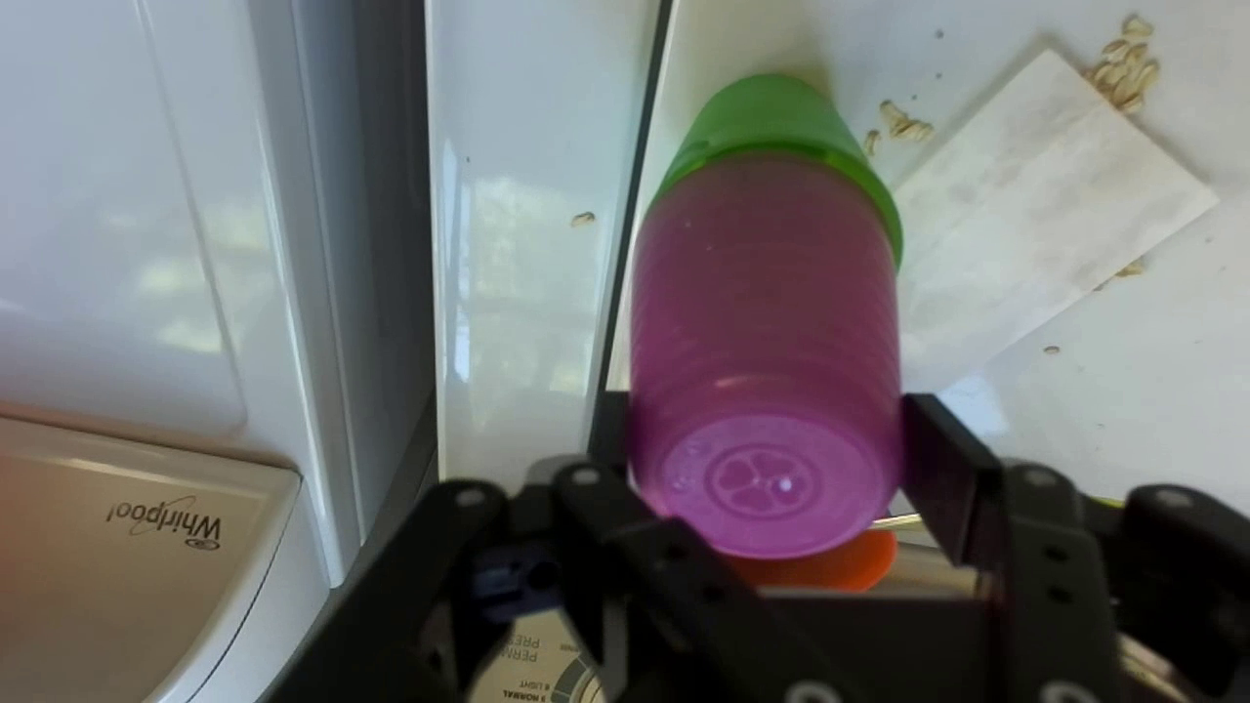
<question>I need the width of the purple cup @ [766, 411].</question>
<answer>About 0.059 m.</answer>
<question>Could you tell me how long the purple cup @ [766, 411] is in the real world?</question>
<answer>About 0.101 m.</answer>
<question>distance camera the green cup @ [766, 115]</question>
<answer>About 0.207 m.</answer>
